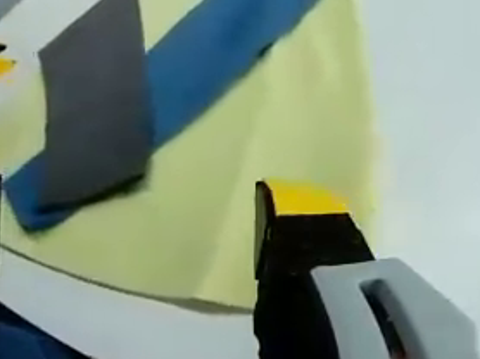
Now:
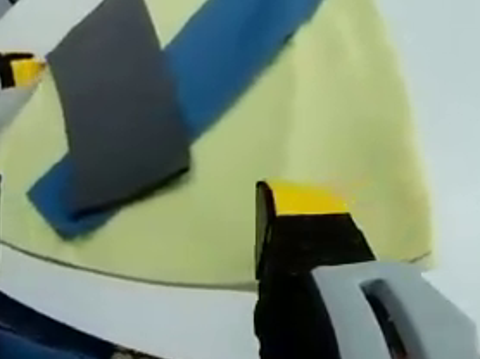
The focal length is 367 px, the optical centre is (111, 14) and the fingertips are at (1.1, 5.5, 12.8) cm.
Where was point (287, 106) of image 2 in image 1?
[254, 118]
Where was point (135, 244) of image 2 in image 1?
[91, 243]
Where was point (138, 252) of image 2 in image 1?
[93, 252]
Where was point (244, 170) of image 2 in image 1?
[201, 181]
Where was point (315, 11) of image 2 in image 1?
[296, 23]
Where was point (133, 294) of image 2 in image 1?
[83, 294]
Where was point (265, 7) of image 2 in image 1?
[247, 17]
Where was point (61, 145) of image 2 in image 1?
[37, 142]
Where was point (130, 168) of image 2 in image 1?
[97, 168]
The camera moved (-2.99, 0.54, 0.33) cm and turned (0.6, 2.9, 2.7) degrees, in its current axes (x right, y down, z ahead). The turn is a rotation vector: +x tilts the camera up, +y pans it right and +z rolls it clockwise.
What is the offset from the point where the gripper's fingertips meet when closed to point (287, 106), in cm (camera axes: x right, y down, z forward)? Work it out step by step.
Match in image 1: (254, 118)
Lens distortion: too large to triangulate
Depth ≈ 19.5 cm
Right of the camera ≈ 10.4 cm
Down from the camera ≈ 5.5 cm
Offset = (right, down, depth) − fingertips = (10.4, 5.5, 19.5) − (1.1, 5.5, 12.8) = (9.3, 0.0, 6.7) cm
Between the fingers? no
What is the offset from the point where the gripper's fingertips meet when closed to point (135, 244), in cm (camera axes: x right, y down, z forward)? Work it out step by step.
Match in image 1: (91, 243)
Lens distortion: too large to triangulate
Depth ≈ 17.5 cm
Right of the camera ≈ 1.3 cm
Down from the camera ≈ 12.8 cm
Offset = (right, down, depth) − fingertips = (1.3, 12.8, 17.5) − (1.1, 5.5, 12.8) = (0.2, 7.3, 4.7) cm
Between the fingers? no
